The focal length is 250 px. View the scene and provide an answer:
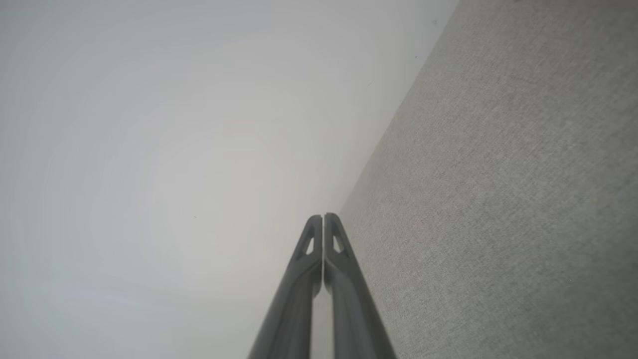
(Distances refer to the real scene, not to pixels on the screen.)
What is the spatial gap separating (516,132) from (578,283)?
99mm

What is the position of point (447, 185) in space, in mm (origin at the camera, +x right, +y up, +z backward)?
(113, -7, -216)

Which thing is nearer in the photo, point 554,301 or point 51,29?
point 554,301

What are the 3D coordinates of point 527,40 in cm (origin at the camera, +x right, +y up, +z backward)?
(15.9, 10.5, -18.1)

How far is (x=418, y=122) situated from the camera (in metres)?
0.30

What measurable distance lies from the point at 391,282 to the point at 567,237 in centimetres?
15.8

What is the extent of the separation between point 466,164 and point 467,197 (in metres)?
0.03

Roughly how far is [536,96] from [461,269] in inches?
5.13

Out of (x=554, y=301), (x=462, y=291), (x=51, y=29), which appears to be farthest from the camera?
(x=51, y=29)

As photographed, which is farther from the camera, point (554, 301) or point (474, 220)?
point (474, 220)

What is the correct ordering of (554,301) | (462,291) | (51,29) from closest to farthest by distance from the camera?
1. (554,301)
2. (462,291)
3. (51,29)

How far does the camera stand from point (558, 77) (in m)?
0.15

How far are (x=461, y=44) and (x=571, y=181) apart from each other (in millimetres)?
204

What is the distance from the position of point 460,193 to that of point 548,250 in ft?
0.25

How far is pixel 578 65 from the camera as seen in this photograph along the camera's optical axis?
139mm

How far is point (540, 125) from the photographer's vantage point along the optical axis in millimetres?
153

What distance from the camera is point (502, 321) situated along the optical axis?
5.68 inches

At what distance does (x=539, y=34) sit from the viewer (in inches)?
6.76

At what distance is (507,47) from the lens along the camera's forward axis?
0.20 meters

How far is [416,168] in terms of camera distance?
0.27 meters

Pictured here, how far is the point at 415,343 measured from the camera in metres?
0.20

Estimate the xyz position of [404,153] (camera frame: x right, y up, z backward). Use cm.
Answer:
(10.6, 3.0, -30.6)

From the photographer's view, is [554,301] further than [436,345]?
No
